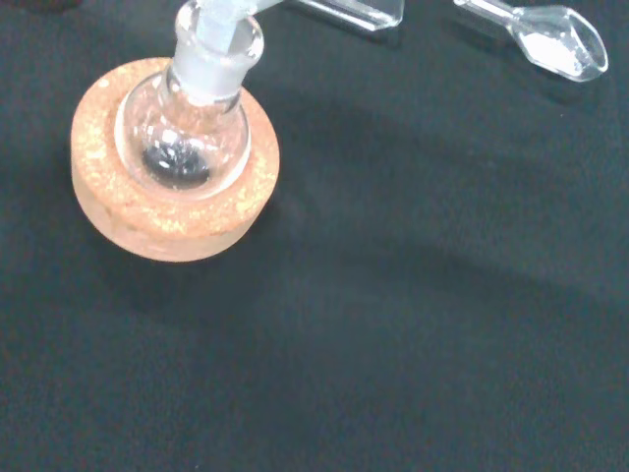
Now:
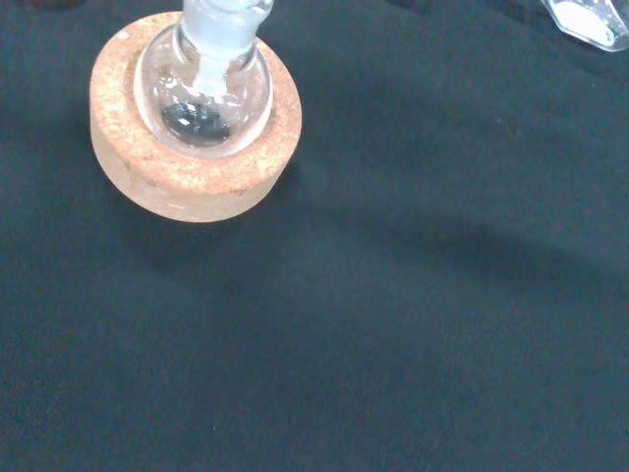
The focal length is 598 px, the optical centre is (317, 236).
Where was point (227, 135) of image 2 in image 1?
[207, 177]
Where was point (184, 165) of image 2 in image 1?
[164, 210]
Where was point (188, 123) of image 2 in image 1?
[168, 166]
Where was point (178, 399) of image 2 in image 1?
[161, 439]
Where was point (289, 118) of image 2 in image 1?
[267, 160]
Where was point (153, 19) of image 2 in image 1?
[133, 66]
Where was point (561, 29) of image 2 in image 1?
[531, 61]
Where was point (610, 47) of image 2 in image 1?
[578, 77]
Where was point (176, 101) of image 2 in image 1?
[157, 146]
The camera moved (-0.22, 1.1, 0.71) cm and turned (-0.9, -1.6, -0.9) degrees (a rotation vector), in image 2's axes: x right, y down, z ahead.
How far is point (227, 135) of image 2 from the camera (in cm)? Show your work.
In image 1: (207, 177)
Lens distortion: small
With the camera's turn undone = (207, 177) rotated by (0.9, 1.6, 0.9) degrees = (225, 166)
Shift in y = 166 - 135 = 31 px
Pixels from centre = 166 - 236 = -70 px
Depth = (focal length · move down - pixels from centre · move ahead) / shift = (598 · 1.1 - (-70) · 0.71) / 31 = (657.8 - (-49.7)) / 31 = 707.5 / 31 = 22.8 cm
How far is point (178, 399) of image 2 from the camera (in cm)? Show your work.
In image 1: (161, 439)
Lens distortion: small
With the camera's turn undone = (161, 439) rotated by (0.9, 1.6, 0.9) degrees = (176, 425)
Shift in y = 425 - 399 = 26 px
Pixels from centre = 425 - 236 = 189 px
Depth = (focal length · move down - pixels from centre · move ahead) / shift = (598 · 1.1 - 189 · 0.71) / 26 = (657.8 - 134.19) / 26 = 523.61 / 26 = 20.1 cm
